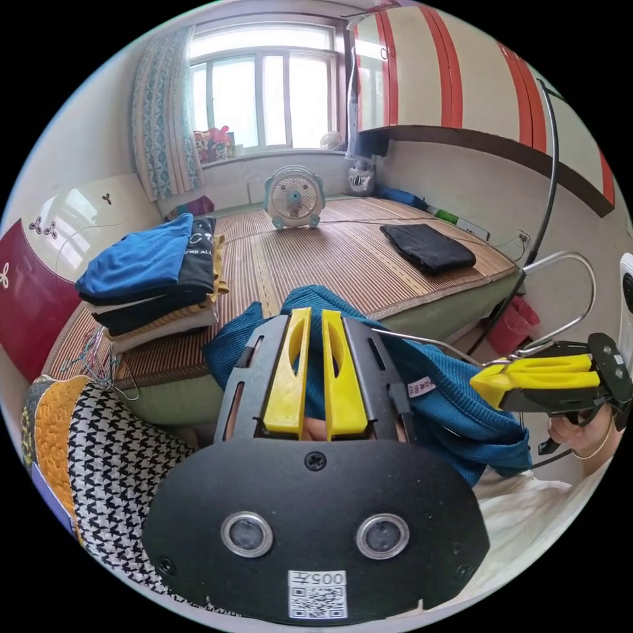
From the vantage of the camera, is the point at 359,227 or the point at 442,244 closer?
the point at 442,244

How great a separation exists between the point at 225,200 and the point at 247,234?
1.197m

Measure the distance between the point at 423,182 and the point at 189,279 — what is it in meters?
2.197

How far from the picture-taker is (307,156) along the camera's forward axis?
159.0cm

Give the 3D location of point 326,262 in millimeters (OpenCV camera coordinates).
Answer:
(31, -220, 687)

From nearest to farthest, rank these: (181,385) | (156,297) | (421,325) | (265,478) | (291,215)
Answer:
(265,478) < (156,297) < (181,385) < (421,325) < (291,215)

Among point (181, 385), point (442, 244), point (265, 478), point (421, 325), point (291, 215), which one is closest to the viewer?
point (265, 478)

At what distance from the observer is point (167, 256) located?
1.009 ft

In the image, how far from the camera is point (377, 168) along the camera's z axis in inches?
69.80

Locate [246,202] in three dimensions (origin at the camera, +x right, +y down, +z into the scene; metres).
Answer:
(-0.794, -1.291, 1.713)

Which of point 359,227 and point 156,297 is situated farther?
point 359,227

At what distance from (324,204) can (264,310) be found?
30.57 inches

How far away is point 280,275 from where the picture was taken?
0.622 m

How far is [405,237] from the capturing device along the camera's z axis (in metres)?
0.747

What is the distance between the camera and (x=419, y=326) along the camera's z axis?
51.4 cm

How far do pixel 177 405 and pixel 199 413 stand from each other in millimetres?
59

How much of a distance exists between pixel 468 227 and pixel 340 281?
1.559 metres

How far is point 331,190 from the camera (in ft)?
6.293

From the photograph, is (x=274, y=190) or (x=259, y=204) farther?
(x=259, y=204)

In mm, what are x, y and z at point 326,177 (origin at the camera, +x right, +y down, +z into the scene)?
(86, -1672, 1792)

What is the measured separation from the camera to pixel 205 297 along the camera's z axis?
0.343 meters

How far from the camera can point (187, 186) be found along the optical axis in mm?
1262

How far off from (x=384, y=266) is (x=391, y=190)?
1674 millimetres
